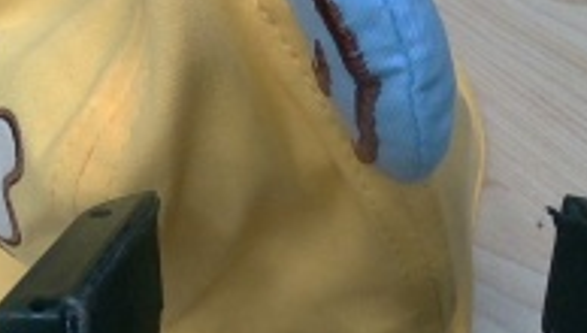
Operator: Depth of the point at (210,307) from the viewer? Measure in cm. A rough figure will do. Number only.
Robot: 16
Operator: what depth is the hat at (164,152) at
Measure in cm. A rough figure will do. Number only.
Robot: 12
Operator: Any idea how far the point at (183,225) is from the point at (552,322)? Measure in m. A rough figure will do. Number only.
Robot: 0.07
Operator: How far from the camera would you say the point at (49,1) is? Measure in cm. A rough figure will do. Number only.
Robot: 14
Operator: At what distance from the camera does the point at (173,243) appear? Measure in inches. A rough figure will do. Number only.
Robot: 5
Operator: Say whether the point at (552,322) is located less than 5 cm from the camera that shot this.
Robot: No.
